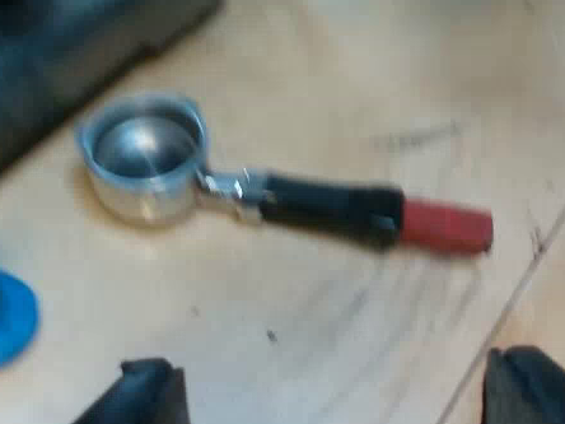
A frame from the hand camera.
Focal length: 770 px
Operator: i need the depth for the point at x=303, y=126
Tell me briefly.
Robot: From the viewpoint of this photo, the point at x=303, y=126 is 0.446 meters away.
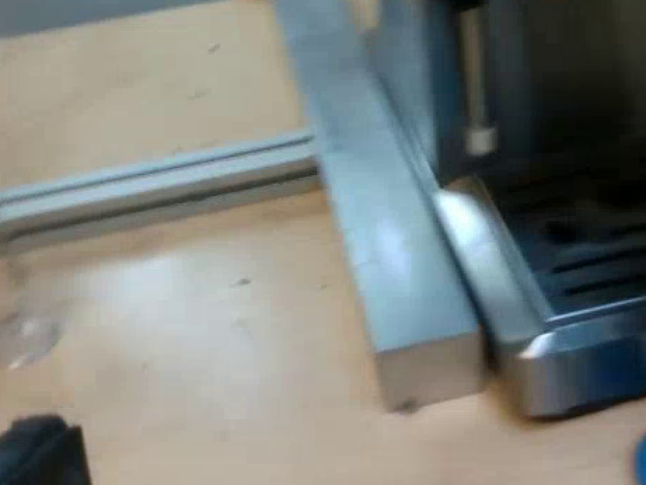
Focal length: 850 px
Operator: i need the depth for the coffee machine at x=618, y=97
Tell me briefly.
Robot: From the viewpoint of this photo, the coffee machine at x=618, y=97 is 0.458 meters away.
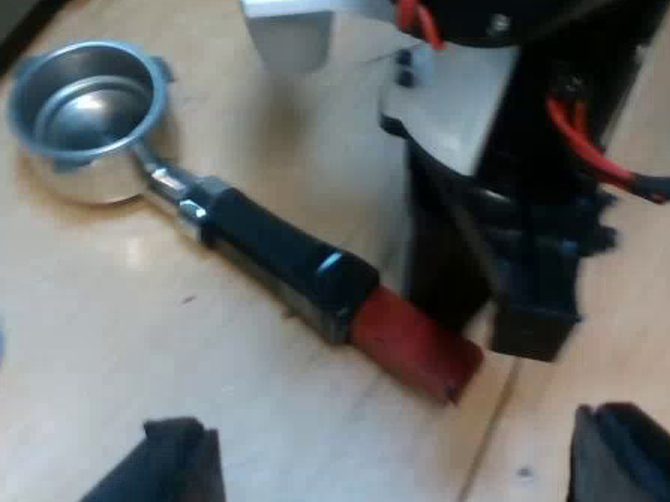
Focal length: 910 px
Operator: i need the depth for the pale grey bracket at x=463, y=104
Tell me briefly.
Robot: From the viewpoint of this photo, the pale grey bracket at x=463, y=104 is 0.239 meters away.
